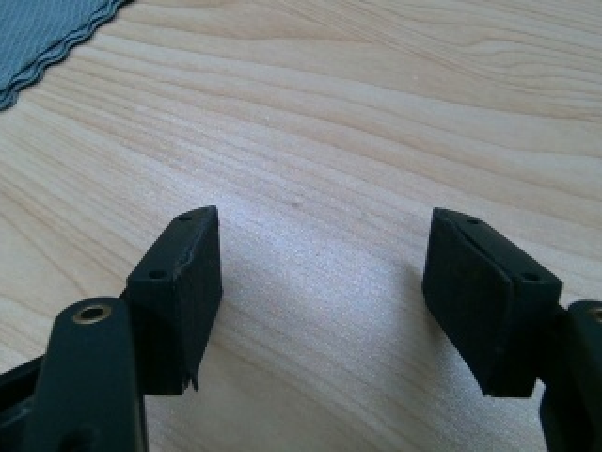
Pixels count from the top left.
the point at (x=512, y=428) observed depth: 3.6 inches
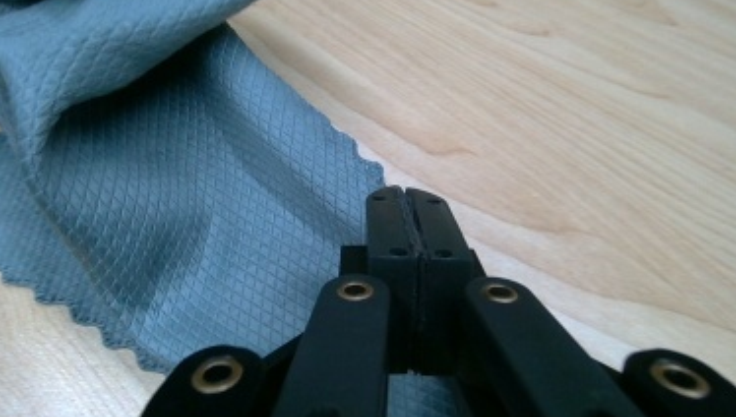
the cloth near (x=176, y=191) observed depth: 5.1 inches
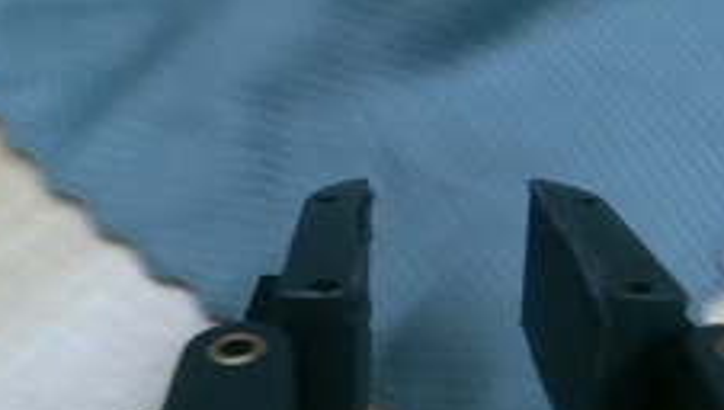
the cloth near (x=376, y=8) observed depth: 6.3 inches
